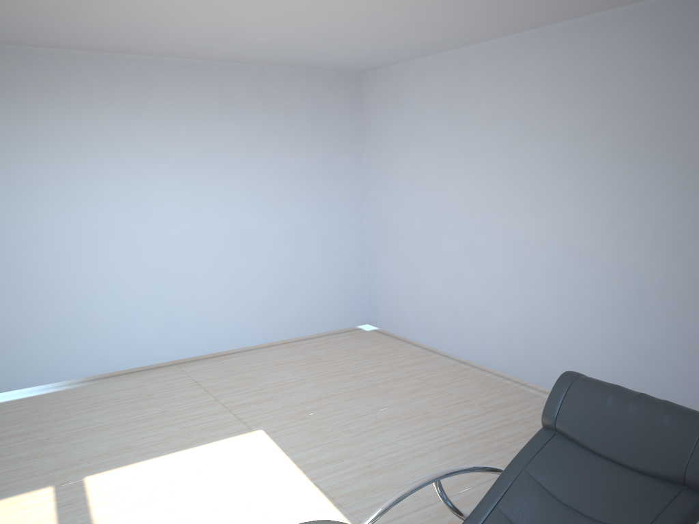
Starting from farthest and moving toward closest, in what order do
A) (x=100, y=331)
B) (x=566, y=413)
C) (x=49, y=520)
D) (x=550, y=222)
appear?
1. (x=100, y=331)
2. (x=550, y=222)
3. (x=49, y=520)
4. (x=566, y=413)

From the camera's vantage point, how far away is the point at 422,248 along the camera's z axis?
6.22m

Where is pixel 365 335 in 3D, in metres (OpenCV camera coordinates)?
(0.18, 0.84, 6.90)

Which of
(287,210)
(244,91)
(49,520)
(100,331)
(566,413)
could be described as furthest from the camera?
(287,210)

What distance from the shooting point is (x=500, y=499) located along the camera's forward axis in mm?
2461

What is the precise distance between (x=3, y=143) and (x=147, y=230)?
1370 mm

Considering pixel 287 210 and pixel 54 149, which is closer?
pixel 54 149

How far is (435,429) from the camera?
4.39 meters

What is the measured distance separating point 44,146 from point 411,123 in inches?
134

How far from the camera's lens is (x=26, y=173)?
511cm

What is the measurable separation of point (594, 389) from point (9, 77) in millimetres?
4954

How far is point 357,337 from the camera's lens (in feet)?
22.4

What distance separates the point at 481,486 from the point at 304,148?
4072 mm

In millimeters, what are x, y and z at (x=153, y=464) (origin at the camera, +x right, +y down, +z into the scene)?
(-1279, 1323, 3944)

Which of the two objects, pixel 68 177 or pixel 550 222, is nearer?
pixel 550 222

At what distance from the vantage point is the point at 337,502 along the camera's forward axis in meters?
3.46

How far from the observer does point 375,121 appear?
21.9ft

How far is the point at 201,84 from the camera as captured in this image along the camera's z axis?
5.82m

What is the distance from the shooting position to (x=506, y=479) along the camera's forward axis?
251 centimetres

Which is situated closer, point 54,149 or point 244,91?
point 54,149

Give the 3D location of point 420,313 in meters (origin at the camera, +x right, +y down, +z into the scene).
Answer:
(0.75, 0.54, 6.34)

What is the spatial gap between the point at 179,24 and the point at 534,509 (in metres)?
3.88

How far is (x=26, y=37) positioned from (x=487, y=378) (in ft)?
15.5
